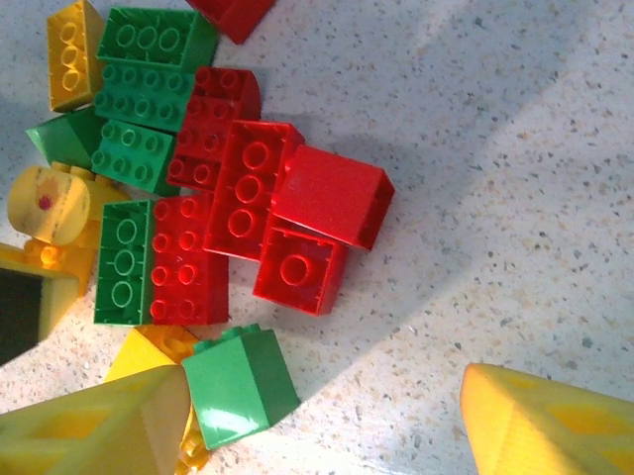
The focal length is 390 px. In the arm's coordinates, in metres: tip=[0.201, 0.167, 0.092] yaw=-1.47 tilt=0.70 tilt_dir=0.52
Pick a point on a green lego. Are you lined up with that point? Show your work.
Green lego: pixel (240, 384)
Spot straight below the gripper: (385, 350)
Error right in the image ≈ -0.053 m
Error up in the image ≈ -0.012 m
Image right, in the arm's axes = (cos(yaw), sin(yaw)) = (cos(-1.47), sin(-1.47)) = (0.101, -0.995)
Image up, in the arm's axes = (-sin(yaw), cos(yaw)) = (0.995, 0.101)
Move = error right × image right + error up × image up = -0.053 × (0.101, -0.995) + (-0.012) × (0.995, 0.101) = (-0.017, 0.052) m
Goal = tip + move = (0.201, 0.167) + (-0.017, 0.052) = (0.184, 0.219) m
Distance to move = √((-0.017)² + 0.052²) = 0.055 m
Lined up (within 0.02 m)? 0.055 ≥ 0.02, so no
